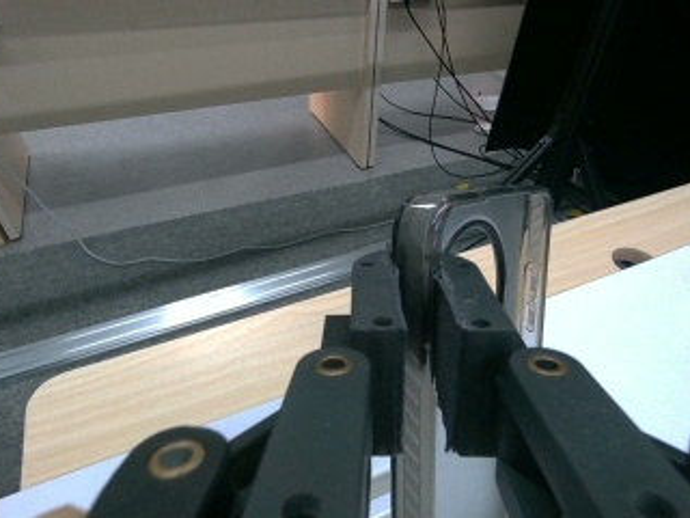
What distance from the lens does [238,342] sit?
387 mm

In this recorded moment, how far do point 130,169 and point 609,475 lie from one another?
6.584 ft

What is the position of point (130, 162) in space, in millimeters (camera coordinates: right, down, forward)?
(-831, -373, 1867)

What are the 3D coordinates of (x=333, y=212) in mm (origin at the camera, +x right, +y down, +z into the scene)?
(-38, -160, 1626)

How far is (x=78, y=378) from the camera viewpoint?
1.185 ft

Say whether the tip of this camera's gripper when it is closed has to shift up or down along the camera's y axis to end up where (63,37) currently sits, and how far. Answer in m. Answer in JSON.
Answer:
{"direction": "up", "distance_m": 0.574}

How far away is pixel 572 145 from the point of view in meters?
1.394

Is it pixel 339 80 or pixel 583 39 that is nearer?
pixel 583 39

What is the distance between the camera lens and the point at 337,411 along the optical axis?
61mm

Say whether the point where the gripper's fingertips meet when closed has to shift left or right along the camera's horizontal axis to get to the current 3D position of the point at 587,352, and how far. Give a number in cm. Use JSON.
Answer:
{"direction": "right", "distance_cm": 17.3}

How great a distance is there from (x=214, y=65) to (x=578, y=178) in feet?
3.878

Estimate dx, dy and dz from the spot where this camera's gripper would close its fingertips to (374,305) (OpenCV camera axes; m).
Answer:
(-0.011, 0.001, -0.026)

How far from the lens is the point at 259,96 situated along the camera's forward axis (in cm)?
152.5

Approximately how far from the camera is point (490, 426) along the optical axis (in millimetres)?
77

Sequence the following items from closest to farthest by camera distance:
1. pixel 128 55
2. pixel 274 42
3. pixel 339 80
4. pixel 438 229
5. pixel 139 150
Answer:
pixel 438 229 → pixel 128 55 → pixel 274 42 → pixel 339 80 → pixel 139 150

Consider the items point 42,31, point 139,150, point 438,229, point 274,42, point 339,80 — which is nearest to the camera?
point 438,229

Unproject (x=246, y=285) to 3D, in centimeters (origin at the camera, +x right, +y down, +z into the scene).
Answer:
(-27.3, 7.6, 133.7)

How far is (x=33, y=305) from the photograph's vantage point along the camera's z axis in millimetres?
1309

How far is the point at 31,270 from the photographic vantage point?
140.7 centimetres

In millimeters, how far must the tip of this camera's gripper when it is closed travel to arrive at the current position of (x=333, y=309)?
304

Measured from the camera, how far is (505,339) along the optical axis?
0.248 ft

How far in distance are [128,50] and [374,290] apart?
4.810ft

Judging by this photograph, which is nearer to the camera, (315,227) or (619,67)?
(619,67)

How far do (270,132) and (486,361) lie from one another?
6.860ft

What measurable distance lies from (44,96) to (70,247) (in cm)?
44.4

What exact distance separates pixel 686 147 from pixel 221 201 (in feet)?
4.611

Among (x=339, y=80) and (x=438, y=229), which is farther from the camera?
(x=339, y=80)
